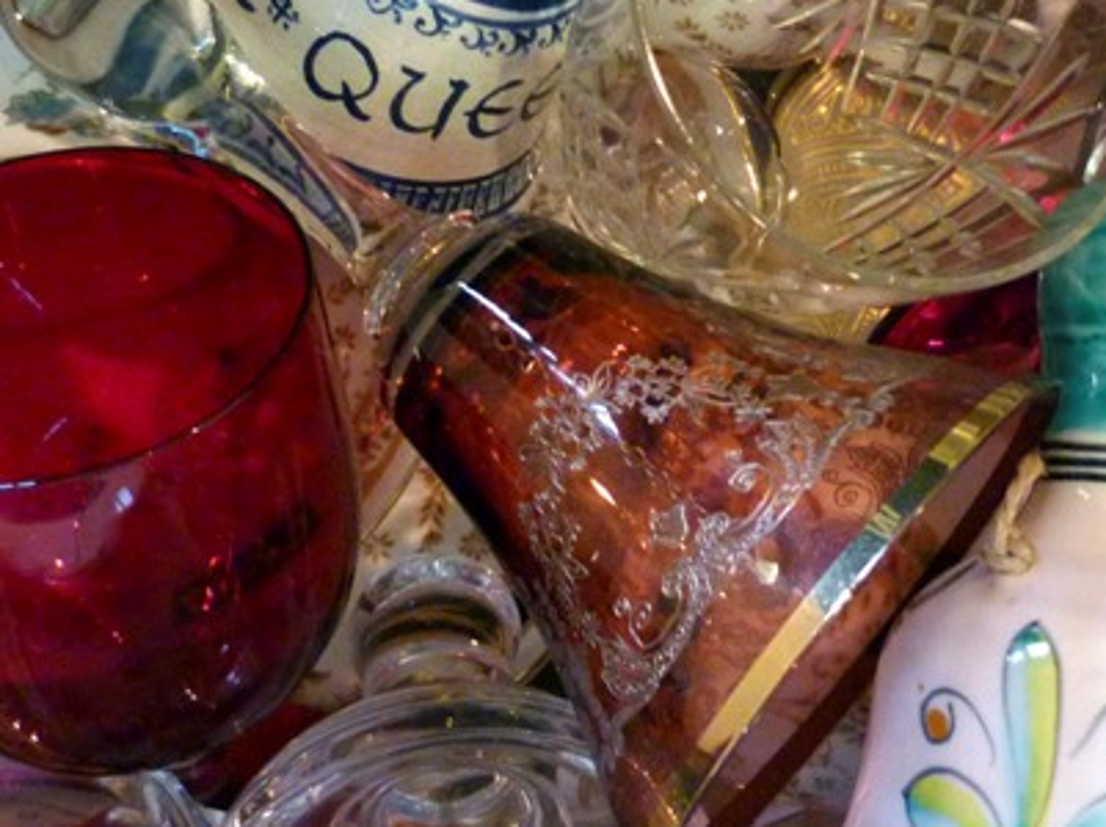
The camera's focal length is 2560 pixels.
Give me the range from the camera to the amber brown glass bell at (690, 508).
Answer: 12.3 inches
